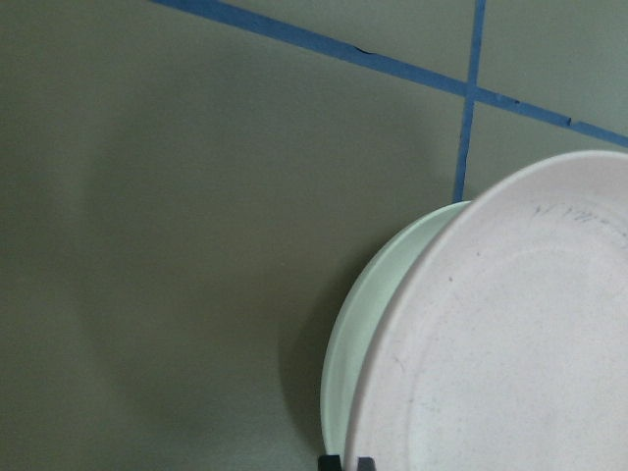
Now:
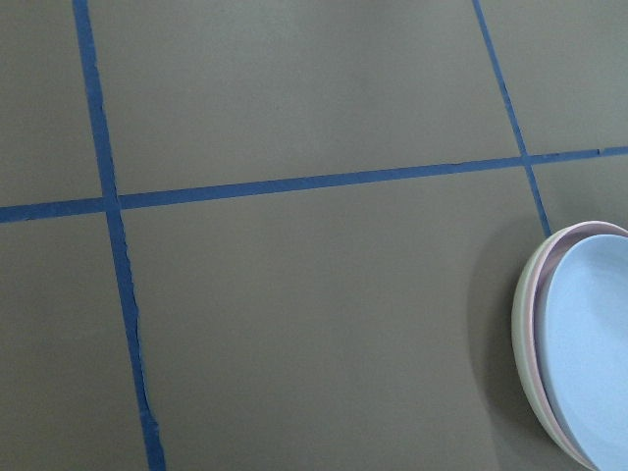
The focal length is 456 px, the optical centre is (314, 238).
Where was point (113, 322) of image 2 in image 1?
out of view
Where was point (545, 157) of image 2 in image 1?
[498, 98]
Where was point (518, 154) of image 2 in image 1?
[464, 79]
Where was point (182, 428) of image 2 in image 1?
out of view
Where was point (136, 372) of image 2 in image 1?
out of view
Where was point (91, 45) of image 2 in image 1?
out of view
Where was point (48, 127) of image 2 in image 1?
out of view
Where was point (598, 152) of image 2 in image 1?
[568, 122]
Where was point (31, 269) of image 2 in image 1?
out of view
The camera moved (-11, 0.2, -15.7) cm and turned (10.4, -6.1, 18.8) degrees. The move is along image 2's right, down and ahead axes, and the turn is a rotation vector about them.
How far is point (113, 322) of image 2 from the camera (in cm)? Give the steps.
Same point in image 1: out of view, so can't triangulate
Depth by eye ≈ 28.9 cm
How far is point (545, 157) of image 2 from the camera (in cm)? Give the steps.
Same point in image 1: (498, 98)
Lens distortion: small
Corrected for the turn = (498, 98) rotated by (-10.4, 6.1, -18.8) degrees = (503, 121)
Parallax in x = 503 - 545 = -42 px
Pixels from centre = 503 - 314 = 189 px
Depth = (focal length · move right - pixels from centre · move ahead) / parallax = (456 · (-11) - 189 · (-15.7)) / (-42) = (-5016 - (-2967.3)) / (-42) = -2048.7 / (-42) = 48.8 cm
